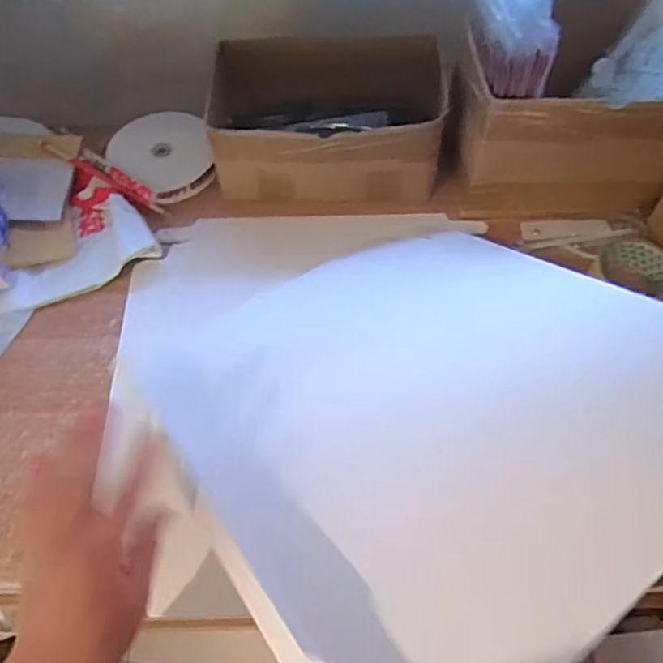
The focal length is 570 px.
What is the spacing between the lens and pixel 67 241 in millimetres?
689

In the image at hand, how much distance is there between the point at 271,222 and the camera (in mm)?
691

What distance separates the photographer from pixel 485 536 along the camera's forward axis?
1.190ft

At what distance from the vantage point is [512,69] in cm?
51.0

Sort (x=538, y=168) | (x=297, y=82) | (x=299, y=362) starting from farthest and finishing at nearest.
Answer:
(x=297, y=82)
(x=538, y=168)
(x=299, y=362)

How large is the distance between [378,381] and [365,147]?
287 millimetres

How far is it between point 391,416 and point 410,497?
0.248 feet

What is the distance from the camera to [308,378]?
19.99 inches

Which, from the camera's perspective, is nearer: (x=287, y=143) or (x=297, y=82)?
(x=287, y=143)

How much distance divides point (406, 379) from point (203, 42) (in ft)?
2.036

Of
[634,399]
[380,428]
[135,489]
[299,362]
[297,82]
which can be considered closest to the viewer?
[135,489]

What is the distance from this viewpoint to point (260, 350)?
549 millimetres

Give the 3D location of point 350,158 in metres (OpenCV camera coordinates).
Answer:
(0.022, -0.196, 0.649)

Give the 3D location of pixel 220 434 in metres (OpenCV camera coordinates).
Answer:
(-0.089, 0.082, 0.458)

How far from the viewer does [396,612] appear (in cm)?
32.7

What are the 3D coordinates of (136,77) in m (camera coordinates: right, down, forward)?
(-0.285, -0.372, 0.840)

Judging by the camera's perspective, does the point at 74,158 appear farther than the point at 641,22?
Yes

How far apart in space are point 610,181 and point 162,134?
1.811ft

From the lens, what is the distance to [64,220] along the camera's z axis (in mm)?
700

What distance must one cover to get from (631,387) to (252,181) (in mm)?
475

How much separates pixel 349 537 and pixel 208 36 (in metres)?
0.736

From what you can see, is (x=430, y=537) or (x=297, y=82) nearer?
(x=430, y=537)

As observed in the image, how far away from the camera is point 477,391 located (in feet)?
1.499
